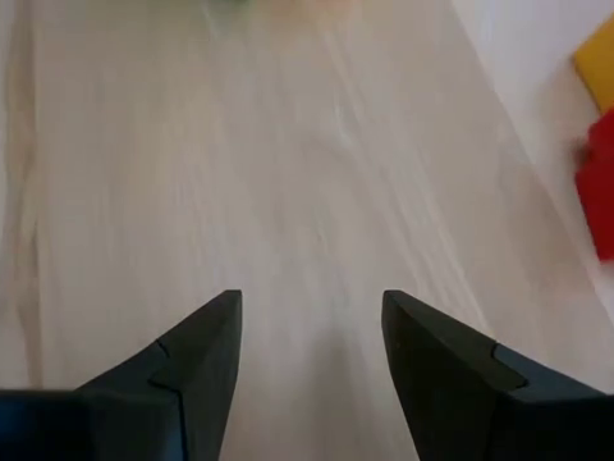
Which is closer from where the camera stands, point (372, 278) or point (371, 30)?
point (372, 278)

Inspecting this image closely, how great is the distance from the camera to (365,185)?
157 millimetres

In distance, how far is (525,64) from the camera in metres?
0.201

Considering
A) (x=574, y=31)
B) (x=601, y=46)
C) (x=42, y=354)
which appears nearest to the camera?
(x=42, y=354)

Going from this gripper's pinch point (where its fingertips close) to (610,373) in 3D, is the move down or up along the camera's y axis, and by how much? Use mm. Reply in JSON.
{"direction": "down", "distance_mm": 29}

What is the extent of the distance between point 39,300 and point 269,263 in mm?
71

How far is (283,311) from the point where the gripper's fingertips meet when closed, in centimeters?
2.5

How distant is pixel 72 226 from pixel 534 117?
191 millimetres

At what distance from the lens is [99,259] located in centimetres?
12.6

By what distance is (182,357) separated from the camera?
0.066 meters

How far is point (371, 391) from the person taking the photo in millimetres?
128

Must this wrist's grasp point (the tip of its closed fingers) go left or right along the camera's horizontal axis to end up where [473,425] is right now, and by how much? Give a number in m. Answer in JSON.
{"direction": "right", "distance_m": 0.025}

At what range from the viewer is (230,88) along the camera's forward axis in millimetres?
161

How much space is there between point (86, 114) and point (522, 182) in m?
0.170

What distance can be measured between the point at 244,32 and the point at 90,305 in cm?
12.6

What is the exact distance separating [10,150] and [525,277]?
18.7 centimetres

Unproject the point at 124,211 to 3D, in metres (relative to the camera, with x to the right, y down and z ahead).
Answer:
(-0.061, -0.006, 0.133)

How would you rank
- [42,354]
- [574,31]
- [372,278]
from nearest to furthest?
1. [42,354]
2. [372,278]
3. [574,31]

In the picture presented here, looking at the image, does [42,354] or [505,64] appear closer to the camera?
[42,354]

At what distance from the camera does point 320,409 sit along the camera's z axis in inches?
4.84

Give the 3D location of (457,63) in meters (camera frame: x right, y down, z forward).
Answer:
(0.067, -0.075, 0.192)

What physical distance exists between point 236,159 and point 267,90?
0.035 m

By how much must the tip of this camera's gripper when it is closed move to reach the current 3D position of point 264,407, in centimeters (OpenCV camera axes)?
(-1.4, 3.2, 1.0)

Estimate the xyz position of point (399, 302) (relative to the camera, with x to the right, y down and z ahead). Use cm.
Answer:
(2.1, 1.7, 9.7)

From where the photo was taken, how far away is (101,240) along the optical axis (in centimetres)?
12.8

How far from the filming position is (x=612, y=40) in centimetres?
18.5
